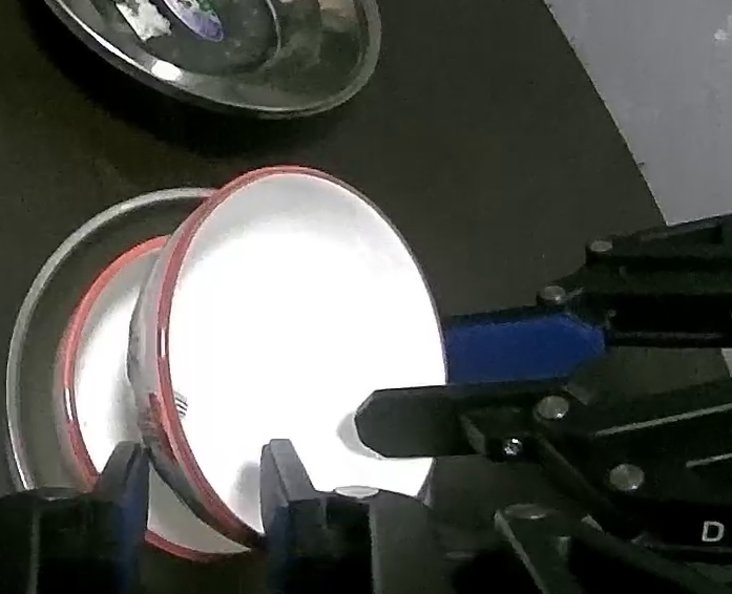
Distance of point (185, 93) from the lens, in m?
0.260 meters
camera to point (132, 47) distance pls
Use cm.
26.4 centimeters
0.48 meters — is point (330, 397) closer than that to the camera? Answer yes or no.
yes
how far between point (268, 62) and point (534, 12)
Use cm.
27.5 centimeters
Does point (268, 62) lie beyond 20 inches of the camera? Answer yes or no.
no
